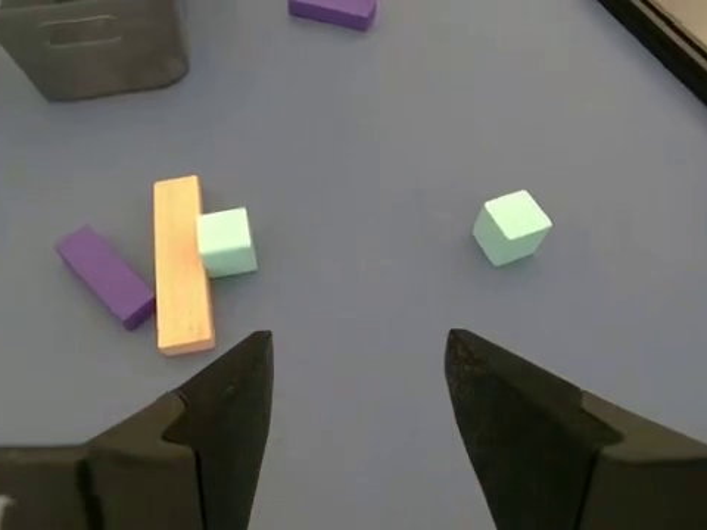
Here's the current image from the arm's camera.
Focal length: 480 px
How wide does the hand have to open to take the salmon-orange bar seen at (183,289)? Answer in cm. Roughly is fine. About 3 centimetres across.
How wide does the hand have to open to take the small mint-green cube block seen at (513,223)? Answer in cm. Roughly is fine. About 4 centimetres across.
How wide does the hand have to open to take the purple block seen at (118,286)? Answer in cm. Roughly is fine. About 2 centimetres across.
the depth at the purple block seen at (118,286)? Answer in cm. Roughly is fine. Close to 28 centimetres.
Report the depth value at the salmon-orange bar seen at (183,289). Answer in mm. Somewhere near 271 millimetres.
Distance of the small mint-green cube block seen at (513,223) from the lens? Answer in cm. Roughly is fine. The depth is 27 centimetres.
